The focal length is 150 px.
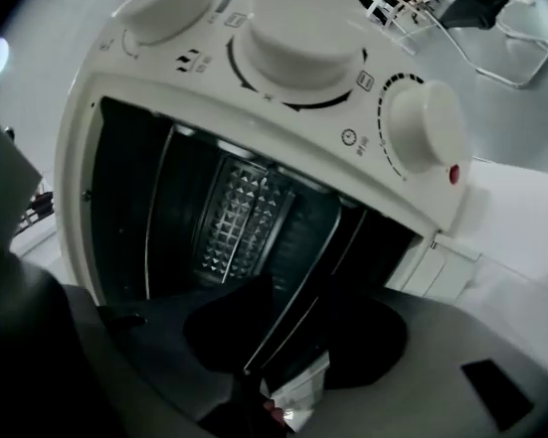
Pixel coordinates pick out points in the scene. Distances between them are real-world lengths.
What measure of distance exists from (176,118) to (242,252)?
31.9cm

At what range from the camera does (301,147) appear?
4.9cm

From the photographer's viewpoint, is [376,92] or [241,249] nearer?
[376,92]

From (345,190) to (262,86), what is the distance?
50 millimetres

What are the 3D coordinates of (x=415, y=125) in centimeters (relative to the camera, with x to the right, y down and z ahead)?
(4.9, -3.2, 3.3)

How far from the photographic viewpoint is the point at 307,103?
41 millimetres

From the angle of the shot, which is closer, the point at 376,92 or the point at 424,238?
the point at 376,92

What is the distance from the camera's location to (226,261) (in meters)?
0.355

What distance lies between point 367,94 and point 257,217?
29.7 centimetres

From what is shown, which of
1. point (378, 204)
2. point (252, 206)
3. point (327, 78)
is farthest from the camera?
point (252, 206)

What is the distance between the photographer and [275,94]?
40 mm

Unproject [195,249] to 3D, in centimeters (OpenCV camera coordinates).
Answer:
(-18.6, 7.4, 34.2)

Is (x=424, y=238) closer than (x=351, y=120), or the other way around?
(x=351, y=120)

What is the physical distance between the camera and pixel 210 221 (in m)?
0.323

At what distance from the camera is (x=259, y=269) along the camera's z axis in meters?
0.360

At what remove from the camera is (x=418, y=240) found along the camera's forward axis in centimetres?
7.8

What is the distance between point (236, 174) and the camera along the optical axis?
0.295m

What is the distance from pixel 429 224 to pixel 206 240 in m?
0.371

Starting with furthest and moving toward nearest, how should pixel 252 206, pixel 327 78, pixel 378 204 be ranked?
pixel 252 206 → pixel 378 204 → pixel 327 78

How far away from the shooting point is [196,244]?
338mm

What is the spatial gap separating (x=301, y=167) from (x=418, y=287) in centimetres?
11.3

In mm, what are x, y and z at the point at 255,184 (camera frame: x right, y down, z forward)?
(-39, -70, 301)
